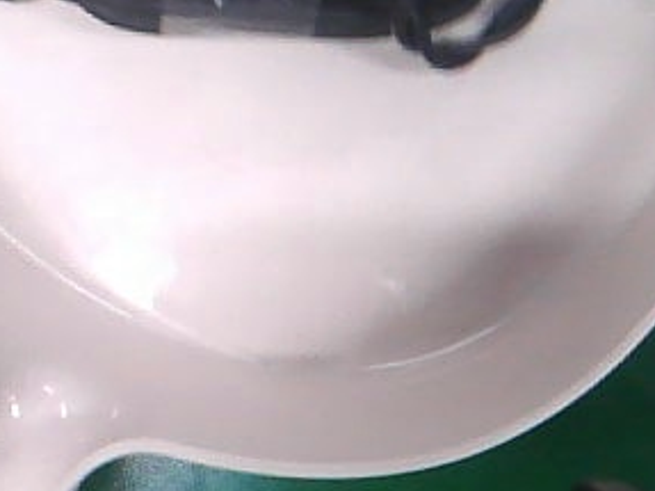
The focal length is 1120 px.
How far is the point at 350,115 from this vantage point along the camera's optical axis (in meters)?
0.28

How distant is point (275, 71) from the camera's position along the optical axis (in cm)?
28.4

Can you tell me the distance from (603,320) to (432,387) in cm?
4.1

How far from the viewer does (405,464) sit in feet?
0.73

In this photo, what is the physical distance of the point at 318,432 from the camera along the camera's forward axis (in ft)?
0.78

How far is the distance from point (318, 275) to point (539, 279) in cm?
5.4

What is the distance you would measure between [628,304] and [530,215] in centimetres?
4.7

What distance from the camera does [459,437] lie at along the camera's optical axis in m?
0.23

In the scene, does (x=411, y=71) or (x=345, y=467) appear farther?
(x=411, y=71)

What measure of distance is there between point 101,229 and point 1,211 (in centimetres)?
2.6

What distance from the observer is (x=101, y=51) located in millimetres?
282

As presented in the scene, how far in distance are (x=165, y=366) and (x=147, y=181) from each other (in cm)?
5.0

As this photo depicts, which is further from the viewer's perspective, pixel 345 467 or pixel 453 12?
pixel 453 12

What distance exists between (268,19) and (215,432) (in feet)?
0.33

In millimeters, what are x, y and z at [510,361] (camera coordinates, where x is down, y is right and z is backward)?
(26, 41, -256)

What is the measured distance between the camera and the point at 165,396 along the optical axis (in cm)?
24.3

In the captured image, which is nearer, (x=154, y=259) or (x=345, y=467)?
(x=345, y=467)

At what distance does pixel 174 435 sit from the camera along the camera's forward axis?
0.741 ft

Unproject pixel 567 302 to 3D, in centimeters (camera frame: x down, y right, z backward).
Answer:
(1.3, 5.5, -26.6)

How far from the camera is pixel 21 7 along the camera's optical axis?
0.921 feet

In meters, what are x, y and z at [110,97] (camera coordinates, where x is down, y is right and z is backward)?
(-0.037, -0.055, -0.282)
